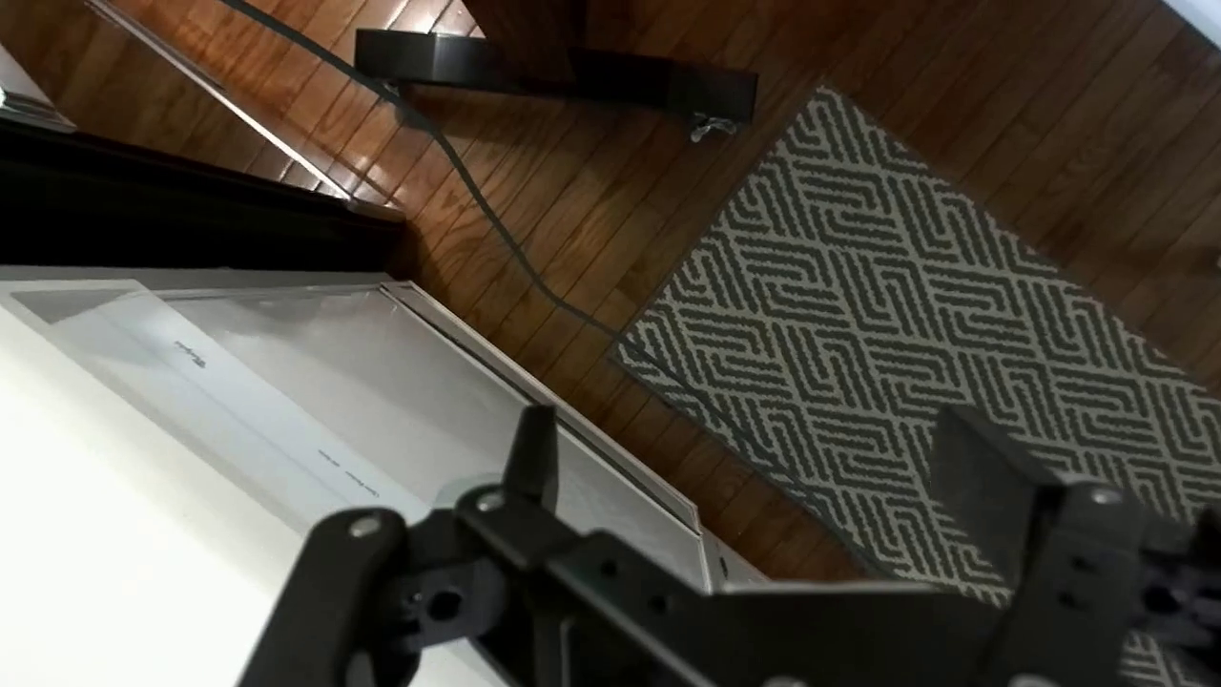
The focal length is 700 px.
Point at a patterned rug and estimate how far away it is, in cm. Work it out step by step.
Location: (858, 308)
Edges: (831, 526), (1045, 261)
Size in pixels = √((1045 − 831)² + (526 − 261)²) = 341 px
Physical size ≈ 61.1 cm
Distance from the camera = focal length × physical size / size in pixels = 700 × 61.1 / 341 = 125.4 cm
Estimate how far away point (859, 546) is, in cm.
132.4
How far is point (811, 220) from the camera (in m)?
1.252
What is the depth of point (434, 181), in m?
1.273
